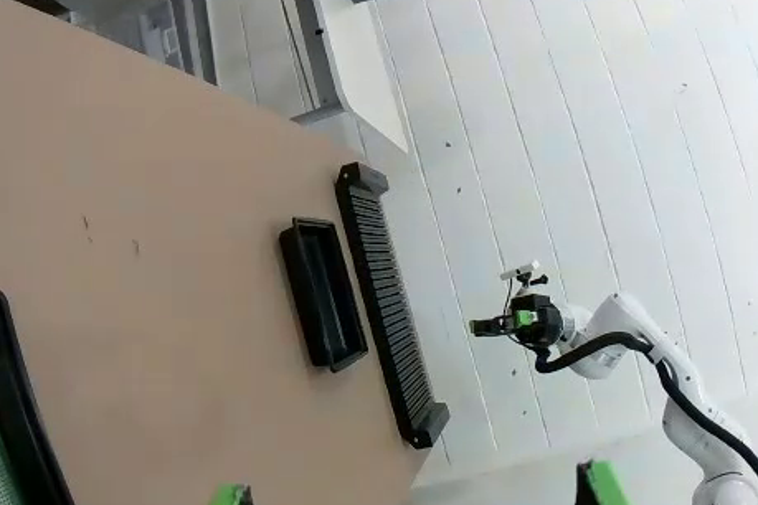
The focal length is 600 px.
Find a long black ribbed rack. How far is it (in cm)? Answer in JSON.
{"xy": [423, 416], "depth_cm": 101.7}
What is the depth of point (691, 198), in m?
1.98
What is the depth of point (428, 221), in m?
2.14
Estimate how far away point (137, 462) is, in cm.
36.6
